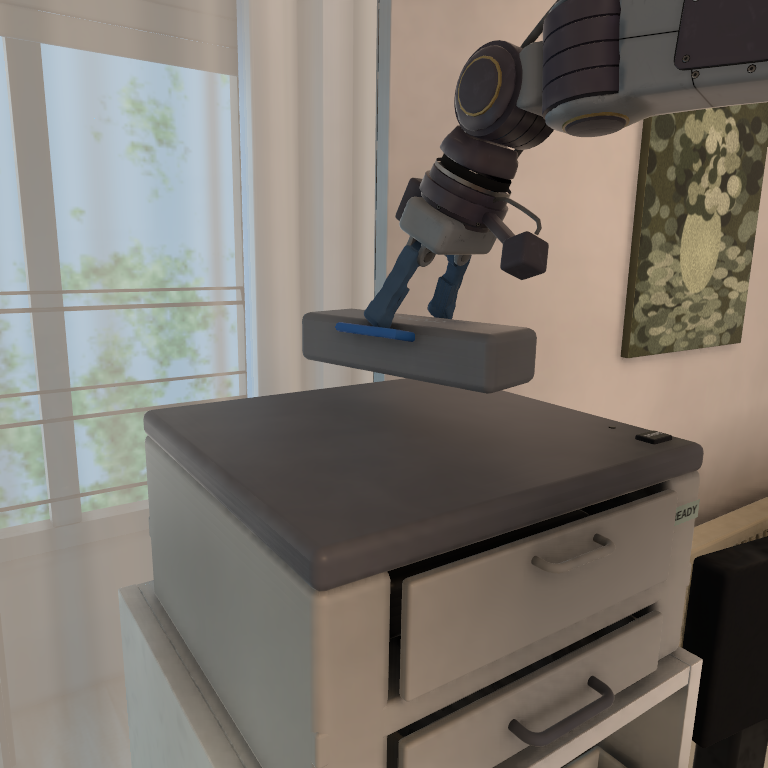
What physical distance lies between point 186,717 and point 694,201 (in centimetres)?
123.5

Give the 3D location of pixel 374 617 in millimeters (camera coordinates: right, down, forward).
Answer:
(-5, 127, 350)

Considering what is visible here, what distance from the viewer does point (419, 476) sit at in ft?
1.419

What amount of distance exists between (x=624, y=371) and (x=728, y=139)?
511 mm

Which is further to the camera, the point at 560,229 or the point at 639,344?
the point at 639,344

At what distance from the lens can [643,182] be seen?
115.4 centimetres

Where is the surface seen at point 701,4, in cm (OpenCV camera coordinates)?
(16.9, -20.2, 34.1)

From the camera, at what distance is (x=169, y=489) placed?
53.9 cm

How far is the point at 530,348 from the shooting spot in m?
0.499

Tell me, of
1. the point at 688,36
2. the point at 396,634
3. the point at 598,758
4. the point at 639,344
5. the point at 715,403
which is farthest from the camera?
the point at 715,403

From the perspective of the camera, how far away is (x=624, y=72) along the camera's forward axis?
368 millimetres

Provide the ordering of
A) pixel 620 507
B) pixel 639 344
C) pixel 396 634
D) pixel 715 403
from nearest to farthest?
pixel 396 634, pixel 620 507, pixel 639 344, pixel 715 403

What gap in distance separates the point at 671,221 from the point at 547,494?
0.990 metres

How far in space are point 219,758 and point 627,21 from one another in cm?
52.9

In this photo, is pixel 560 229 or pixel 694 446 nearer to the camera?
pixel 694 446

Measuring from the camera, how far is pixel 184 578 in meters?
0.529

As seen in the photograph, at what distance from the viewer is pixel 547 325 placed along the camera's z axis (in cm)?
110.1

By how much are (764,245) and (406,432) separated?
1317 millimetres

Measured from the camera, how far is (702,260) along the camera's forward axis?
130.2 cm

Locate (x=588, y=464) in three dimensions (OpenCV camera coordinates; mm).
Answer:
(148, 58, 463)

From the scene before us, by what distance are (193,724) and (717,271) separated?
1304 mm

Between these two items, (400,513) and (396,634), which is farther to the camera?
(396,634)

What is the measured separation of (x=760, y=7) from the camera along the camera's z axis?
324 millimetres
